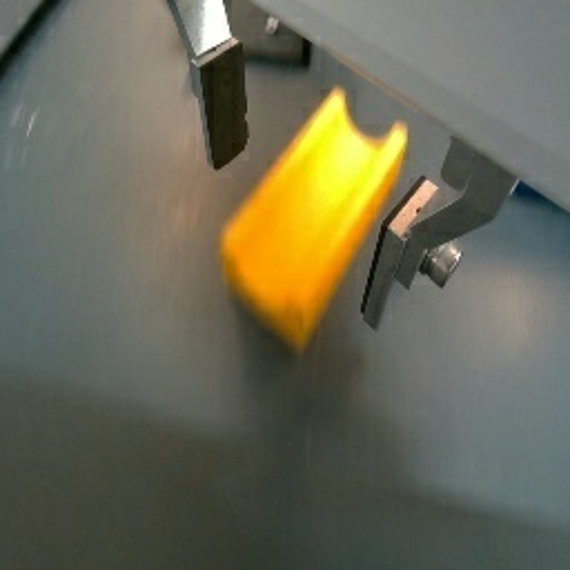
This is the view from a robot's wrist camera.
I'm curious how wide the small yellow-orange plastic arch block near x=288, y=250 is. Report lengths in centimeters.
~5.3 centimeters
